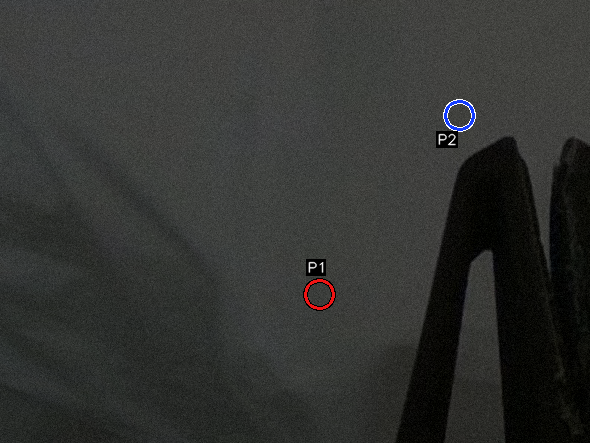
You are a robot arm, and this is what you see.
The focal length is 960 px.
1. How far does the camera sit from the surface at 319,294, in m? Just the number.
0.406
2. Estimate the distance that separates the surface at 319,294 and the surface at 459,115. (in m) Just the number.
0.094
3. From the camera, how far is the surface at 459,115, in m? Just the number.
0.402
